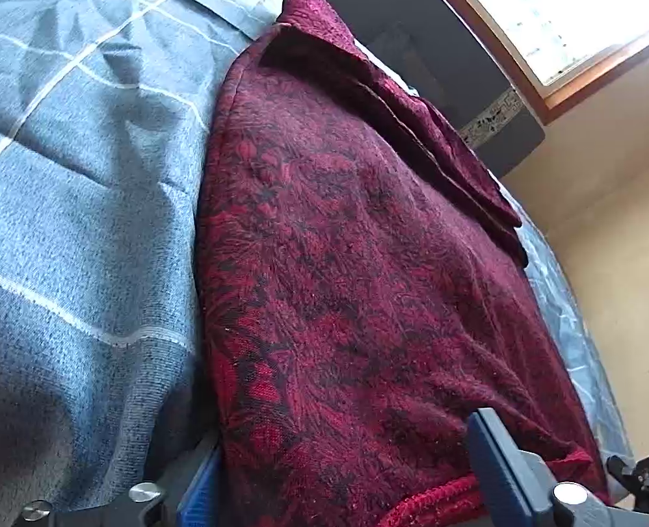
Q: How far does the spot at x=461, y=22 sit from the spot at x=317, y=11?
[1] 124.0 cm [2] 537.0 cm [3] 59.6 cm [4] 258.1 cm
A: [1] 124.0 cm
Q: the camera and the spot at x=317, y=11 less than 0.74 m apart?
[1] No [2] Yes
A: [2] Yes
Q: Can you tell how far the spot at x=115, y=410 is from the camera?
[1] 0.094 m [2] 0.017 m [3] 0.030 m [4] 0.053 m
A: [1] 0.094 m
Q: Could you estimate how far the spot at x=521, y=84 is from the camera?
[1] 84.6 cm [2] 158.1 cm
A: [2] 158.1 cm
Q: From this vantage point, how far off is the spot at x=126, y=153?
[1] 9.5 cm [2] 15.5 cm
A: [2] 15.5 cm
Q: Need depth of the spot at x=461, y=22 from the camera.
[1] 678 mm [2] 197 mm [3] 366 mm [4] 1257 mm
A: [4] 1257 mm
